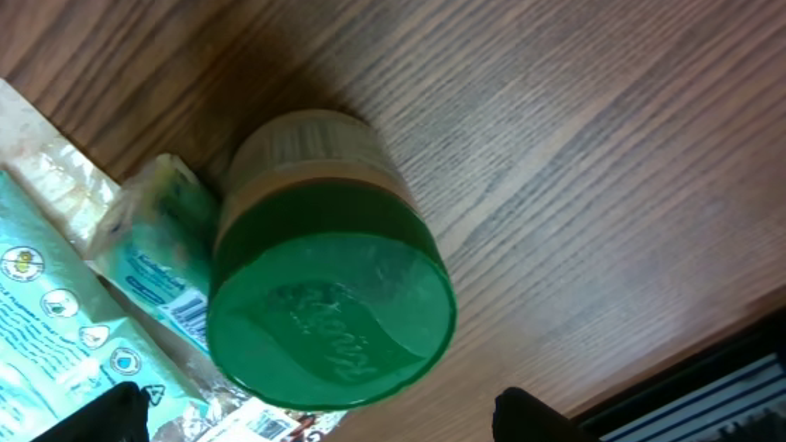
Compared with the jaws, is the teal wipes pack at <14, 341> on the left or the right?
The teal wipes pack at <14, 341>? left.

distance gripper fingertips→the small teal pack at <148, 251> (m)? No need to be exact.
The fingertips are 0.07 metres from the small teal pack at <148, 251>.

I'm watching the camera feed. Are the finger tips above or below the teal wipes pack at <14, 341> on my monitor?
In the image, the finger tips are below the teal wipes pack at <14, 341>.

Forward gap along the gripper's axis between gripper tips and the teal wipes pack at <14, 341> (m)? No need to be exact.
0.07 metres along the approach axis.

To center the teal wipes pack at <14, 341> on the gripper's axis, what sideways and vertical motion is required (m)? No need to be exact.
The sideways and vertical offset from the gripper's axis to the teal wipes pack at <14, 341> is 0.12 metres to the left and 0.03 metres down.

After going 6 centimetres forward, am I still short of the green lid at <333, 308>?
No.

